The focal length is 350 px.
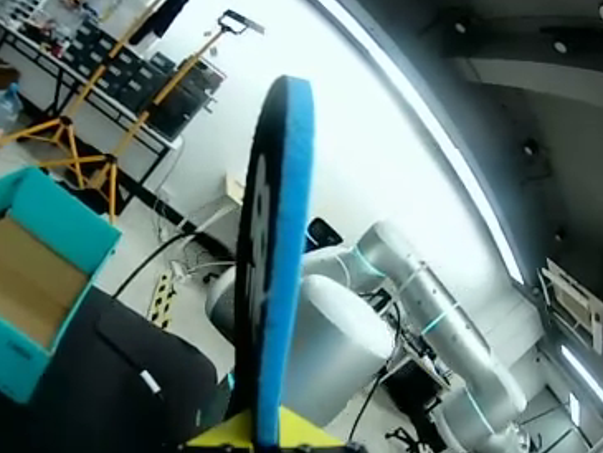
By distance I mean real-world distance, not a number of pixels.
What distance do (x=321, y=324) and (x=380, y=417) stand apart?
4.394 meters

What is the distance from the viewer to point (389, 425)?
3.811m

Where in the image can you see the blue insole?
(275, 228)

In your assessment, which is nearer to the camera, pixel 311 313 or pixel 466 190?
pixel 311 313

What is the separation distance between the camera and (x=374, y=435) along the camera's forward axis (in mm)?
3281

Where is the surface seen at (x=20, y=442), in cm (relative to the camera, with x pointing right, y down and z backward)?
(-39.8, 29.1, -30.0)

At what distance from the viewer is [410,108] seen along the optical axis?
3500 millimetres

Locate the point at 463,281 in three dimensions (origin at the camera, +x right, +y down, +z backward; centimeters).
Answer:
(234.6, 70.4, -459.5)

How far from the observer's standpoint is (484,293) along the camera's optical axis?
479.7 cm

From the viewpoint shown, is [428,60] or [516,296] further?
[516,296]

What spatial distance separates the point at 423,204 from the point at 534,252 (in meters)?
2.131

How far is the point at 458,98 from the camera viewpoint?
3.307 m

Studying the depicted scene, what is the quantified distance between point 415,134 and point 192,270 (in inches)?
106.76

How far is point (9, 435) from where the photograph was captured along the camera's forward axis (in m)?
0.291

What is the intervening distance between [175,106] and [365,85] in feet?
6.072

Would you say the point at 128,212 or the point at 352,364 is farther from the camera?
the point at 128,212

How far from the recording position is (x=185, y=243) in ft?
10.762

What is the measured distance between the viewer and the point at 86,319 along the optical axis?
0.613 metres
